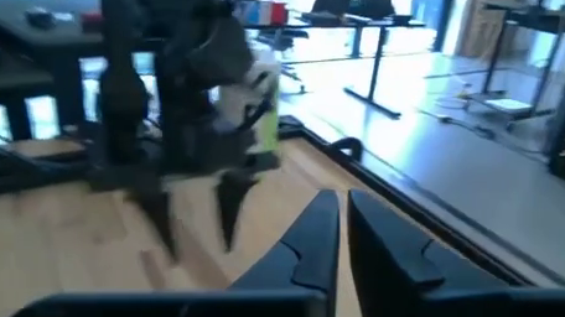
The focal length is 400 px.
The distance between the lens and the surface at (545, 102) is 3.37 m.
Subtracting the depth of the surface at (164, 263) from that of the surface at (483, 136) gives 2.69 m.
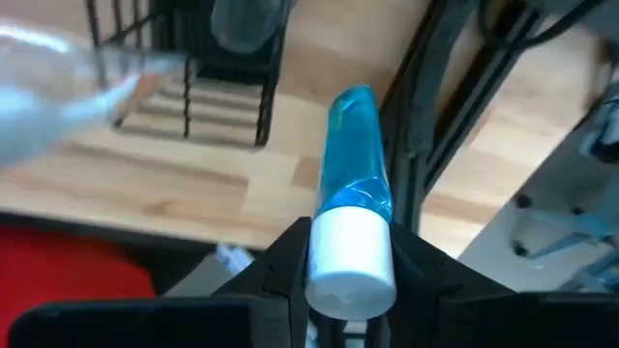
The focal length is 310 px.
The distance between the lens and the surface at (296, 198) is 0.30 m.
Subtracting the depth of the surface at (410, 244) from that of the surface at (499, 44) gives 0.12 m.
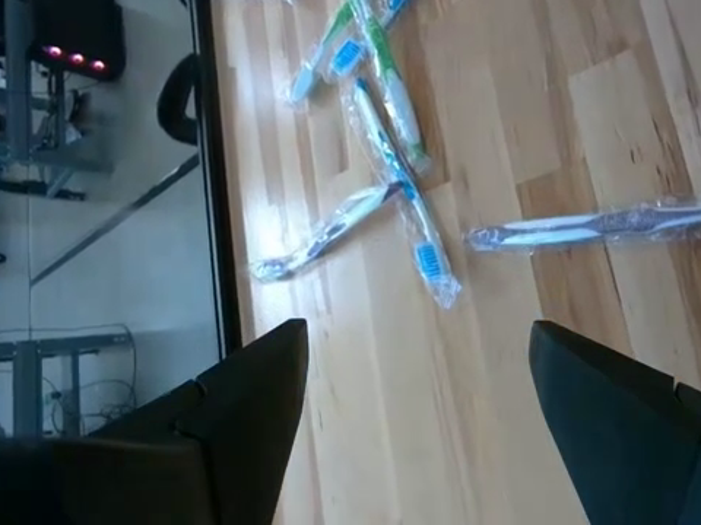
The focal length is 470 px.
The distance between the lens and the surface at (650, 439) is 0.06 m.
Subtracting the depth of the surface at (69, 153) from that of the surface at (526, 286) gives -3.05 m.
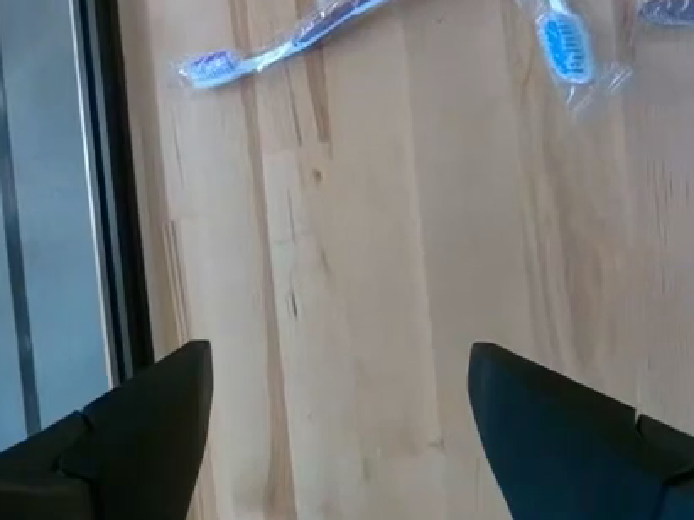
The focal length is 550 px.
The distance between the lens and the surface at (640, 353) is 0.24 m.
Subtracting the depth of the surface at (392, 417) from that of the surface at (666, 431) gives -0.21 m.
